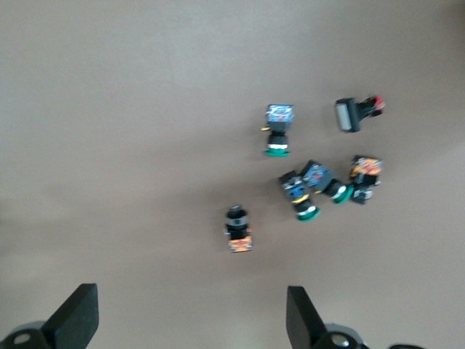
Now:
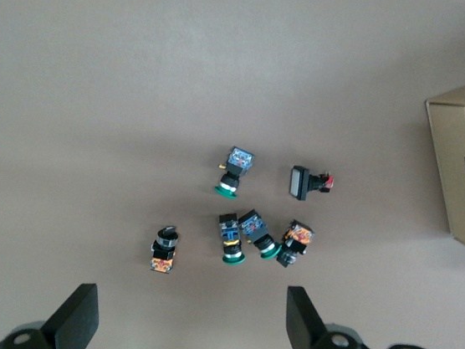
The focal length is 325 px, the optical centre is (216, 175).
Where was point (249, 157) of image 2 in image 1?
[288, 109]
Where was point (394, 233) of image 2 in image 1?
out of view
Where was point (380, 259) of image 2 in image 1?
[462, 161]
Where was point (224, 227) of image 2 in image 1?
[288, 186]
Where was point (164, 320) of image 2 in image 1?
[262, 296]
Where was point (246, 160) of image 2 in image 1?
[286, 113]
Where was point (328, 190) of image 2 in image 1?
[380, 111]
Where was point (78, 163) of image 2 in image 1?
[129, 178]
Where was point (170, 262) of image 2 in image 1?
[247, 239]
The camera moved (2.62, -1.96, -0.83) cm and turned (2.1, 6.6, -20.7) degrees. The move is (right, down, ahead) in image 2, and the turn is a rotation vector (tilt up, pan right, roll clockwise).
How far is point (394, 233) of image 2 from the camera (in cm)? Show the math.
In image 1: out of view, so can't triangulate
Depth ≈ 55.3 cm
